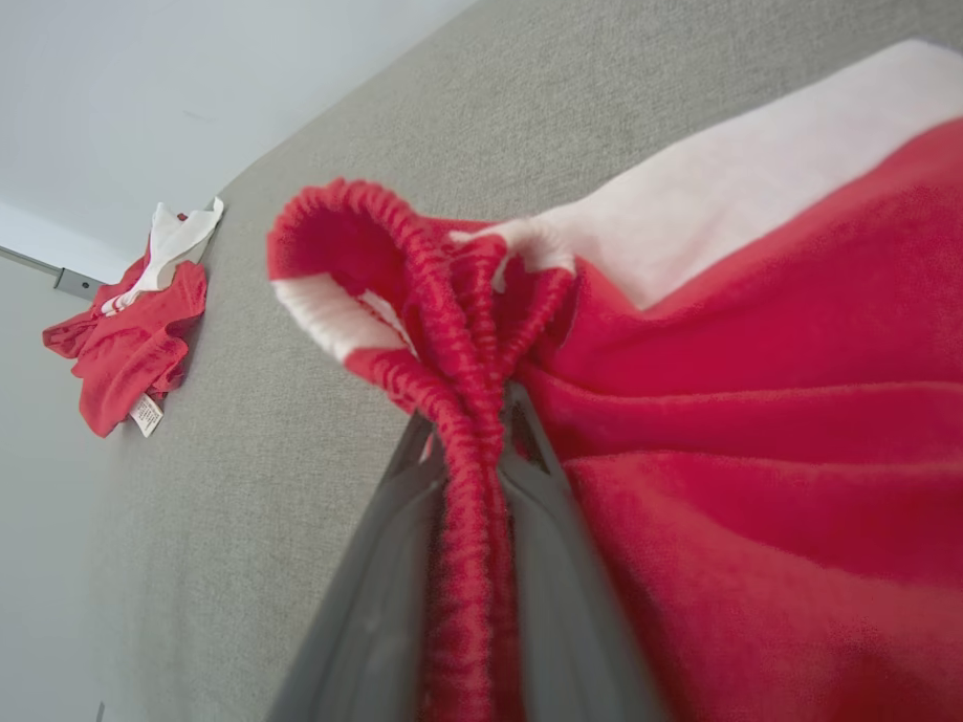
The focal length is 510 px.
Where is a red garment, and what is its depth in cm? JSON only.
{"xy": [126, 346], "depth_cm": 39.0}
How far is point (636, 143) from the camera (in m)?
0.16
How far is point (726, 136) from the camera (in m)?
0.13
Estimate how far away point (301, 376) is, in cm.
25.3
